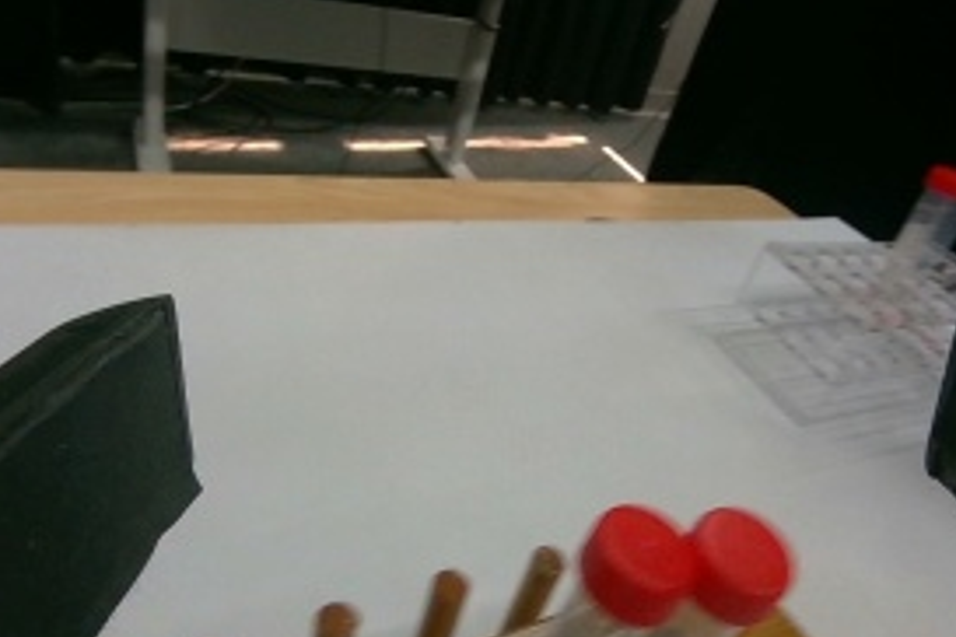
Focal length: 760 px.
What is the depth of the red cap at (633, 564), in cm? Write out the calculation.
Physical size ≈ 1.9 cm
Endpoints: (592, 537), (683, 597)
Size in pixels = √((683 − 592)² + (597 − 537)²) = 109 px
Depth = focal length × physical size ÷ size in pixels = 760 × 1.9 ÷ 109 = 13.2 cm
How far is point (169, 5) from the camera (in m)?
1.586
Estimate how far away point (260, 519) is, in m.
0.282
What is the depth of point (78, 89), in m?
1.909
